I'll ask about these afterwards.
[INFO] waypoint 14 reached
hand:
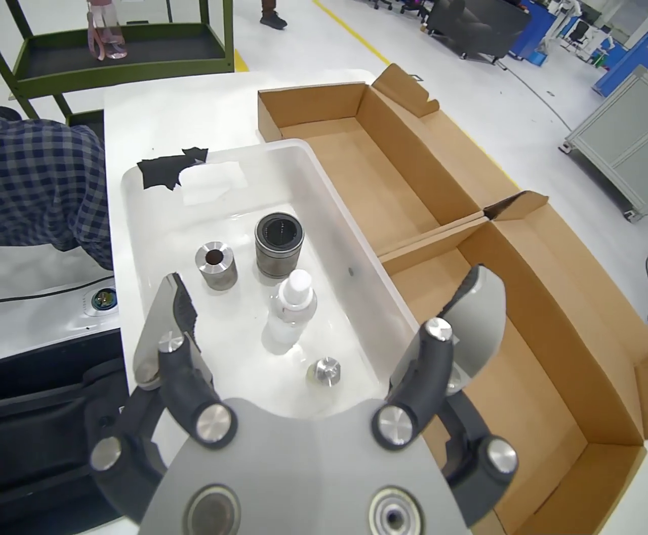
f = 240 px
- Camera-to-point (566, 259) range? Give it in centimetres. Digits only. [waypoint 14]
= 40
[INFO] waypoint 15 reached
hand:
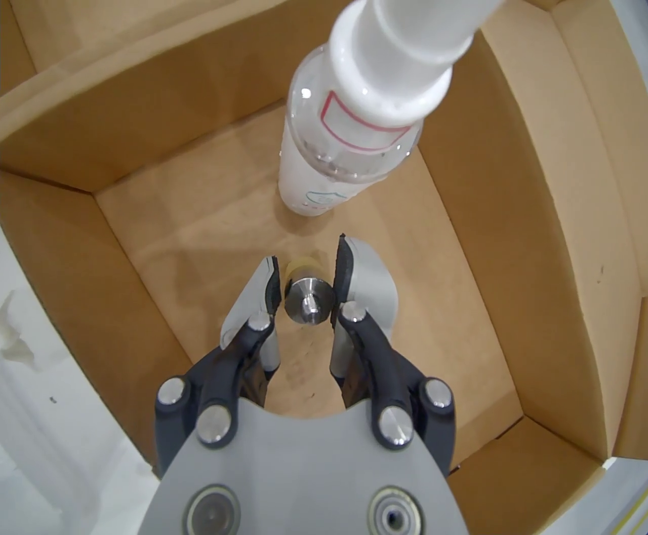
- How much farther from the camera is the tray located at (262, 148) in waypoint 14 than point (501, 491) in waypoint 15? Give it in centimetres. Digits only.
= 11
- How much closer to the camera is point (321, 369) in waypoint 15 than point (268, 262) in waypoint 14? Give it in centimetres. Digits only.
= 10
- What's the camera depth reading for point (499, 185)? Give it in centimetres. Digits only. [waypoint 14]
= 49
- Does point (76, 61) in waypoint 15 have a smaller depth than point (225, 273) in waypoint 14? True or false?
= True.
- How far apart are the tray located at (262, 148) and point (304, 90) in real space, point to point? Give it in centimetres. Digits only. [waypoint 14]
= 21
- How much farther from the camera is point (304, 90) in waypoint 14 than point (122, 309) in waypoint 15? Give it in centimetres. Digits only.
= 29
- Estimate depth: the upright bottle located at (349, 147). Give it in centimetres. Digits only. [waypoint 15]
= 6
